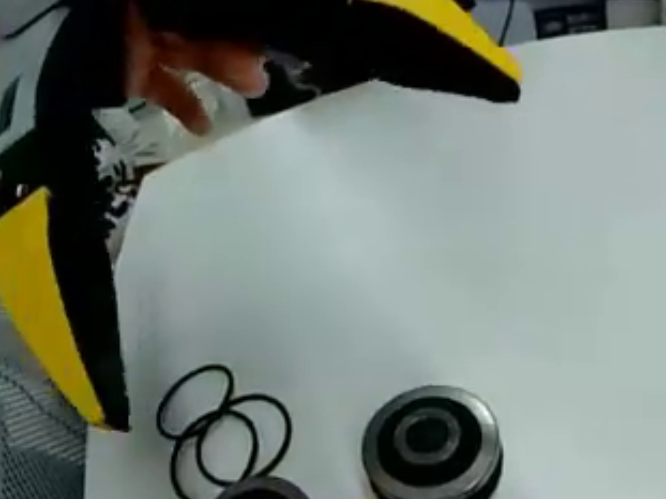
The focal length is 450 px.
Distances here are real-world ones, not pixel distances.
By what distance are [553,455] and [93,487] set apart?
7.68 inches

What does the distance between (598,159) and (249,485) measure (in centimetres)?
28.1

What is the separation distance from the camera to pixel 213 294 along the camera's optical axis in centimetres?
25.9

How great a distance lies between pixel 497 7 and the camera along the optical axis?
5.688ft

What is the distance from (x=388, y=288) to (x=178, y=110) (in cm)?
12.9

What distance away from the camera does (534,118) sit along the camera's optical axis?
346 mm

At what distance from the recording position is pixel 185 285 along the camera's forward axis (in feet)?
0.914

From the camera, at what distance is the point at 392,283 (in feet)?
0.712

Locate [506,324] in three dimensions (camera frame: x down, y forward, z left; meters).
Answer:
(0.031, 0.173, -0.070)

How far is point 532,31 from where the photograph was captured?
1.690 metres

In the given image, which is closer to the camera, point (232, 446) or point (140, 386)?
point (232, 446)

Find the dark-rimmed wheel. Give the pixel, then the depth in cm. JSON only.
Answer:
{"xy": [431, 455], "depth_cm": 11.8}

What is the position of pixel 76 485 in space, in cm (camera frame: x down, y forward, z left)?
(11.2, 18.3, 14.0)

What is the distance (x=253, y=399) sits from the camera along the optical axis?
184 mm

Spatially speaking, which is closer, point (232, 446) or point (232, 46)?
point (232, 46)

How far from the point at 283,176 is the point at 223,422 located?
0.782ft

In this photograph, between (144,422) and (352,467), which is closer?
(352,467)

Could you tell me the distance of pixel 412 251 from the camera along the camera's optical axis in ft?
0.769
